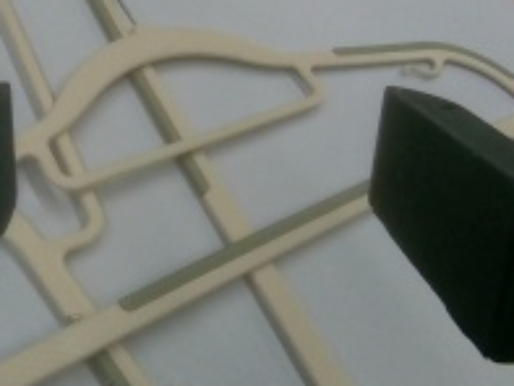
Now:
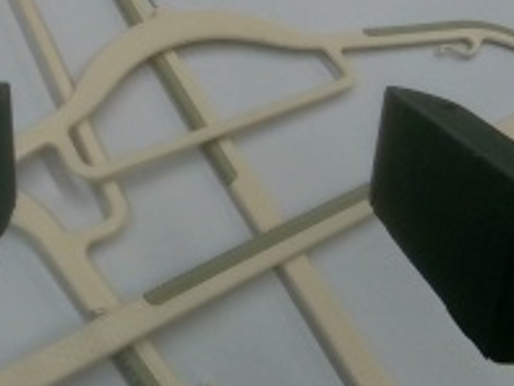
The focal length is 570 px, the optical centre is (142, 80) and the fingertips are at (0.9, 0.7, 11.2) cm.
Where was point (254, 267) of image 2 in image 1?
[225, 275]
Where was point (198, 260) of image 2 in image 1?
[171, 269]
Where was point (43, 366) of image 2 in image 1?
[21, 369]
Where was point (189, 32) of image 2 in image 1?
[167, 48]
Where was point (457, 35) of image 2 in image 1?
[421, 55]
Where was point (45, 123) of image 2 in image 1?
[26, 135]
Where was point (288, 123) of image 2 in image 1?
[259, 138]
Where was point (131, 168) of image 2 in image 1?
[109, 178]
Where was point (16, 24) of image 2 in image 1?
[0, 38]
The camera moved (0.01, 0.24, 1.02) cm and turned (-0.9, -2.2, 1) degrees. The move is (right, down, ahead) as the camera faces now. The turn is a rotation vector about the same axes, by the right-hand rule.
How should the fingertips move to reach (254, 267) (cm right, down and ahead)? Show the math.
Same point in image 1: (225, 275)
Lens distortion: small
Without the rotation = (225, 275) rotated by (0.9, 2.2, -1) degrees = (250, 265)
Disparity in x = 250 − 254 = -4 px, too small to triangulate
Estimated depth ≈ 21.6 cm
Right of the camera = (x − centre x) × depth ÷ focal length = (254 − 142) × 21.6 ÷ 570 = 4.2 cm
Down from the camera = (y − centre y) × depth ÷ focal length = (267 − 80) × 21.6 ÷ 570 = 7.1 cm
Offset = (right, down, depth) − fingertips = (4.2, 7.1, 21.6) − (0.9, 0.7, 11.2) = (3.3, 6.4, 10.4) cm
Would the fingertips close on that exact spot? no
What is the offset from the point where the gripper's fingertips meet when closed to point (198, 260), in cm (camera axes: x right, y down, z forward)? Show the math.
Same point in image 1: (171, 269)
Lens distortion: small
Without the rotation = (171, 269) rotated by (0.9, 2.2, -1) degrees = (196, 259)
Disparity in x = 196 − 198 = -2 px, too small to triangulate
Estimated depth ≈ 21.8 cm
Right of the camera = (x − centre x) × depth ÷ focal length = (198 − 142) × 21.8 ÷ 570 = 2.1 cm
Down from the camera = (y − centre y) × depth ÷ focal length = (260 − 80) × 21.8 ÷ 570 = 6.9 cm
Offset = (right, down, depth) − fingertips = (2.1, 6.9, 21.8) − (0.9, 0.7, 11.2) = (1.2, 6.2, 10.6) cm
Would the fingertips close on that exact spot? no
